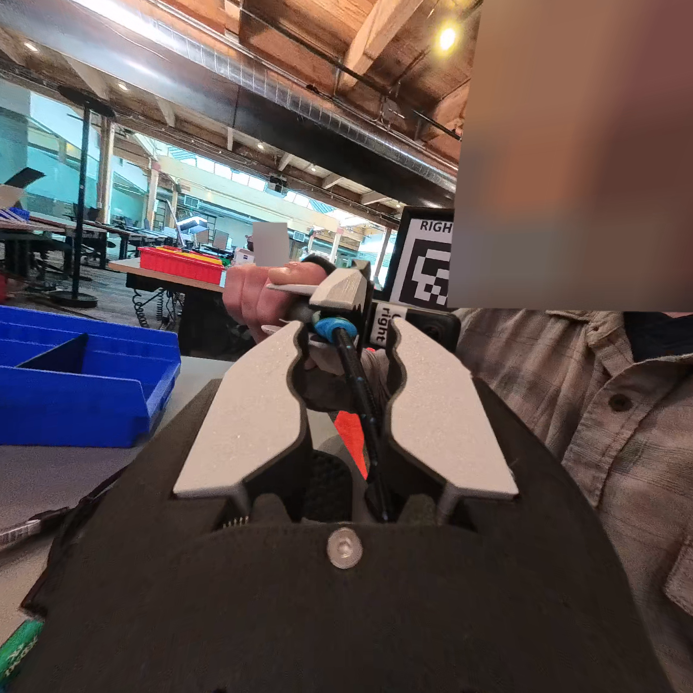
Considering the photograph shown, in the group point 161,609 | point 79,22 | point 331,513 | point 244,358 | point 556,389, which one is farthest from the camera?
point 79,22

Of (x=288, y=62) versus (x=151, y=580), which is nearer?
(x=151, y=580)

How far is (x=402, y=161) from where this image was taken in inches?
152.76

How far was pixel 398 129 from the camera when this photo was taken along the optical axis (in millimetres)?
4077

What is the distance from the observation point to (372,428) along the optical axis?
0.325ft

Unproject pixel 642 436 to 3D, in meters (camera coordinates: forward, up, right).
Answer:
(0.206, -0.064, 0.210)

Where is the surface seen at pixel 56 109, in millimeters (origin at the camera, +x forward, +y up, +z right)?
(4924, 4019, -4912)

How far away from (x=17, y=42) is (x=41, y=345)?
7.405m

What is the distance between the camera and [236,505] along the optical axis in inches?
2.44

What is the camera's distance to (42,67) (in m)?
4.603

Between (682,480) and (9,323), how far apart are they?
2.553ft

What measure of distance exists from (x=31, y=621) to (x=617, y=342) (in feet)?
1.494

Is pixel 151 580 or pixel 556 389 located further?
pixel 556 389

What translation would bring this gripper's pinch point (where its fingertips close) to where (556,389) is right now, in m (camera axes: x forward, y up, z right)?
(0.136, -0.052, 0.201)

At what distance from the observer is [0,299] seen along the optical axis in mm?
2448

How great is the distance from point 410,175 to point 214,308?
11.663ft

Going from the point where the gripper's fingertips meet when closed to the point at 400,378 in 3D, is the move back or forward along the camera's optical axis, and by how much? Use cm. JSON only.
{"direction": "back", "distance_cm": 4.8}

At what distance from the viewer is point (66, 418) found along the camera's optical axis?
33.4 cm

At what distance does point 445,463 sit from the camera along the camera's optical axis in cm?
6.7

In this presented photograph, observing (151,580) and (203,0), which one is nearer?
(151,580)

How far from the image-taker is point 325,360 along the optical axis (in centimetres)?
15.3

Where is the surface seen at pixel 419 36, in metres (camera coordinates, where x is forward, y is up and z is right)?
(2.868, 3.056, 0.721)

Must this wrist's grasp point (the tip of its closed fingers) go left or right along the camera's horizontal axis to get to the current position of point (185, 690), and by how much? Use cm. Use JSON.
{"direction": "left", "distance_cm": 2.0}

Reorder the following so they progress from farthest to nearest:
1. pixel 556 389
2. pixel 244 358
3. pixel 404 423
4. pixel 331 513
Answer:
pixel 331 513 → pixel 556 389 → pixel 244 358 → pixel 404 423

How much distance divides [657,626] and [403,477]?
0.225m

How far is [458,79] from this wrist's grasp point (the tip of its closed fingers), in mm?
4546

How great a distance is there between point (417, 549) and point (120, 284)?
225.36 inches
